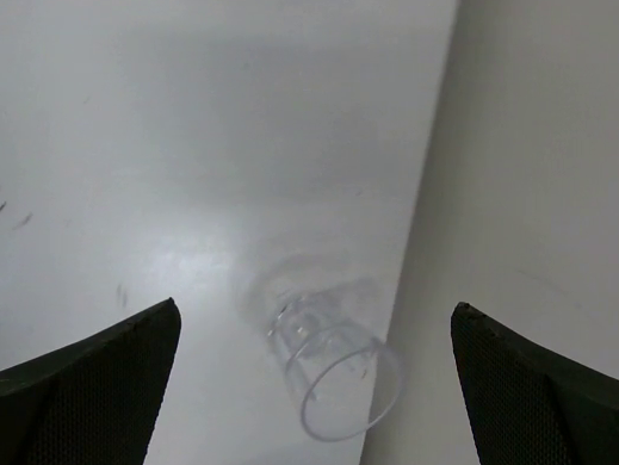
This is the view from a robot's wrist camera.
Which of these two is further from the camera: the surface at (233, 334), the surface at (51, 92)? Tell me briefly.
That would be the surface at (233, 334).

Which of these two is further from the camera: the surface at (315, 193), the surface at (69, 61)? Tell me briefly.
That would be the surface at (315, 193).

Which of these two is further from the camera: the surface at (242, 448), the surface at (545, 194)? Tell me briefly.
That would be the surface at (242, 448).

Tell me how far into the scene the surface at (369, 295) sits, measured from the camera. Give it in mm. Tell me briefly.
Depth: 420 mm.

How far apart, point to point, are the surface at (51, 92) and the surface at (69, 61) in mm? Tell me briefly.
Roughly 20 mm in a straight line.

Length of the straight line joining the surface at (315, 193) and the surface at (233, 334) in mm? Tell me briefly.
Best guess: 130 mm.

